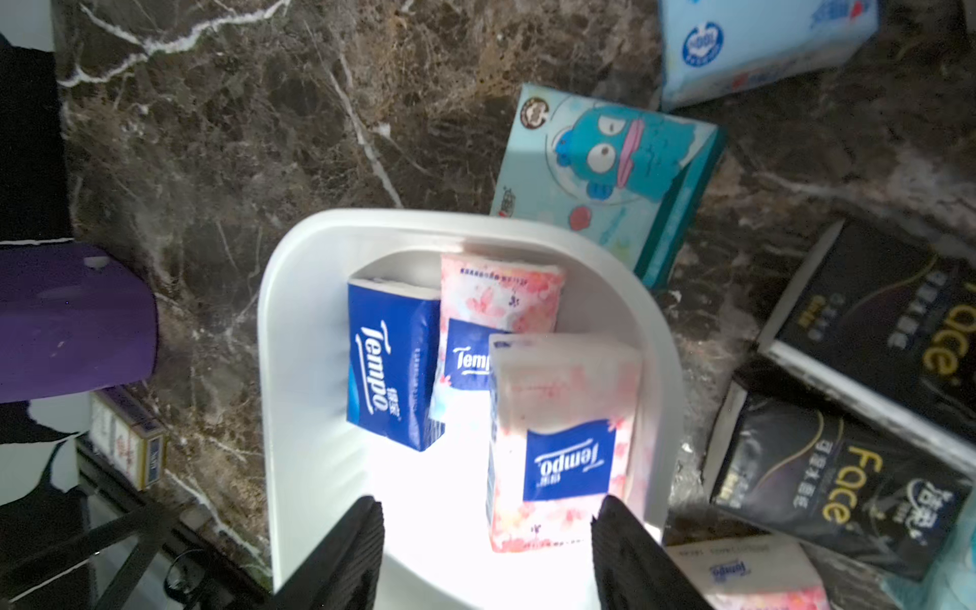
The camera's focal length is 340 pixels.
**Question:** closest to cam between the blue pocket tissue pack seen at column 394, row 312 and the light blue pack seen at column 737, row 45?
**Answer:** The light blue pack.

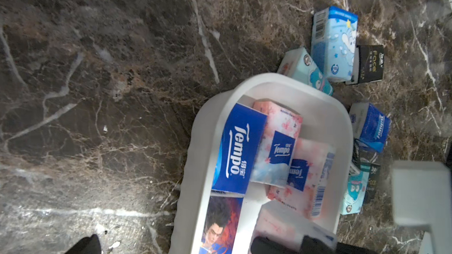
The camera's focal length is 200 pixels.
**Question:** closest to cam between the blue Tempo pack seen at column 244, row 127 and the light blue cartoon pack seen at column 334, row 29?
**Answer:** The blue Tempo pack.

